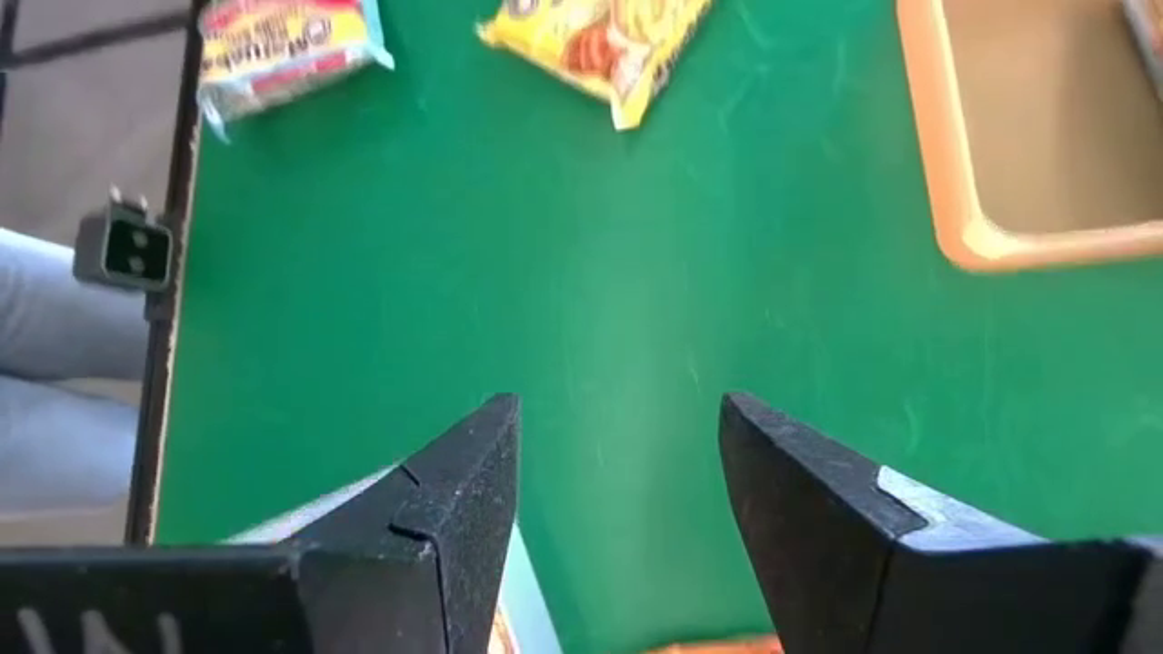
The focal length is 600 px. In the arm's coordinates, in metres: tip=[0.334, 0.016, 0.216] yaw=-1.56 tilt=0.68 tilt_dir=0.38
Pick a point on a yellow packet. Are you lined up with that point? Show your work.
Yellow packet: pixel (607, 44)
Spot straight below the gripper: (715, 471)
Error right in the picture: about -0.044 m
Error up in the picture: about 0.238 m
Picture right, in the arm's axes = (cos(yaw), sin(yaw)) = (cos(-1.56), sin(-1.56)) = (0.011, -1.000)
Picture up, in the arm's axes = (-sin(yaw), cos(yaw)) = (1.000, 0.011)
Move = error right * picture right + error up * picture up = -0.044 * (0.011, -1.000) + 0.238 * (1.000, 0.011) = (0.238, 0.047) m
Target = tip + move = (0.334, 0.016) + (0.238, 0.047) = (0.572, 0.063) m
Distance to move = sqrt(0.238^2 + 0.047^2) = 0.243 m
Lined up (within 0.02 m)? 0.243 >= 0.02, so no
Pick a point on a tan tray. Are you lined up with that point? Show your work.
Tan tray: pixel (1036, 102)
Spot straight below the gripper: (715, 471)
Error right in the picture: about 0.174 m
Error up in the picture: about 0.184 m
Picture right, in the arm's axes = (cos(yaw), sin(yaw)) = (cos(-1.56), sin(-1.56)) = (0.011, -1.000)
Picture up, in the arm's axes = (-sin(yaw), cos(yaw)) = (1.000, 0.011)
Move = error right * picture right + error up * picture up = 0.174 * (0.011, -1.000) + 0.184 * (1.000, 0.011) = (0.186, -0.172) m
Target = tip + move = (0.334, 0.016) + (0.186, -0.172) = (0.520, -0.156) m
Distance to move = sqrt(0.186^2 + (-0.172)^2) = 0.253 m
Lined up (within 0.02 m)? 0.253 >= 0.02, so no
